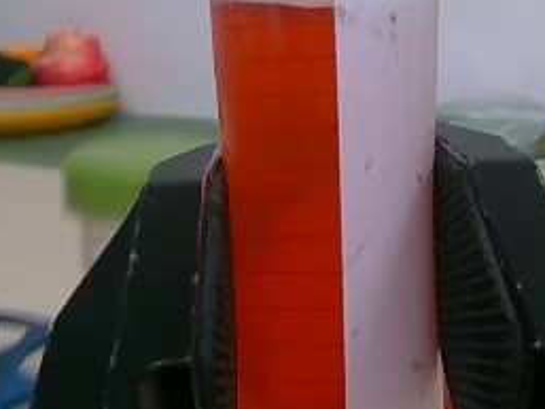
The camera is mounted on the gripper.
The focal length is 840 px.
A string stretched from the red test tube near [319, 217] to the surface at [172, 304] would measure 0.023 m.
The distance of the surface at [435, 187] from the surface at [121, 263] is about 0.037 m.
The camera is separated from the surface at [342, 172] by 0.086 m.
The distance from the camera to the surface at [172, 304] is 0.069 m.
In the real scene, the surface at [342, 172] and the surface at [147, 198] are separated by 0.020 m, point to point.
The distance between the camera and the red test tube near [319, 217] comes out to 0.087 m.
